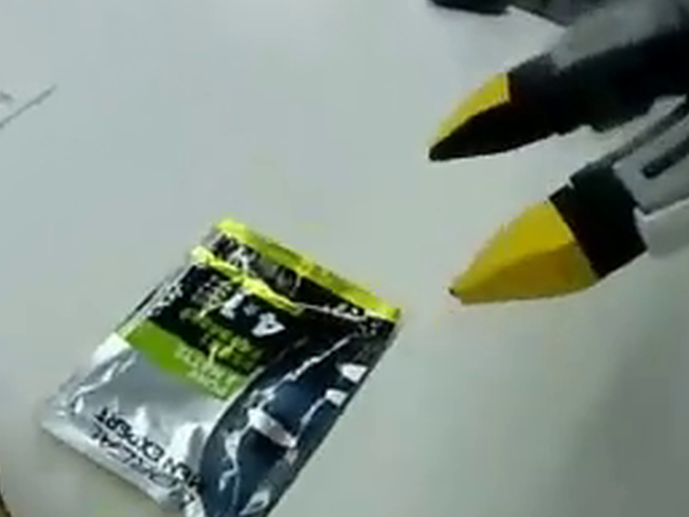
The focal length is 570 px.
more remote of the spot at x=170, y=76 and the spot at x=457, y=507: The spot at x=170, y=76.
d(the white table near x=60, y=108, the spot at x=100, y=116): 43 mm.
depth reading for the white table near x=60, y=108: 406 mm.
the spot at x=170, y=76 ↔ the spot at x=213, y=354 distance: 278 mm.
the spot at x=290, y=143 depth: 390 mm.
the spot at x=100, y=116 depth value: 399 mm.
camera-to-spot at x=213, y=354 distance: 269 mm.
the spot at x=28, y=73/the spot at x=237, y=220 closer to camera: The spot at x=237, y=220.
